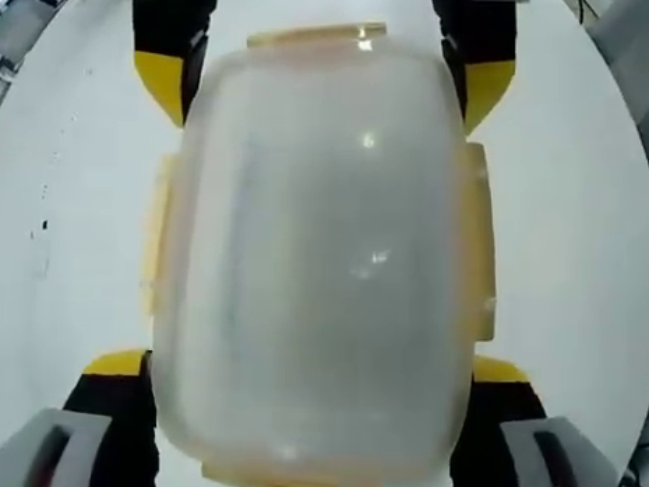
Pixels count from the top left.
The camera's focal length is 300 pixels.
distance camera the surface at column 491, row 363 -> 91 mm.
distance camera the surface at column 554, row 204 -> 144 mm.
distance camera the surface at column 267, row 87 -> 119 mm.
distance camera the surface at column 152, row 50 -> 70 mm.
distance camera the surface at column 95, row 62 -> 258 mm.
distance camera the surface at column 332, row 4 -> 199 mm.
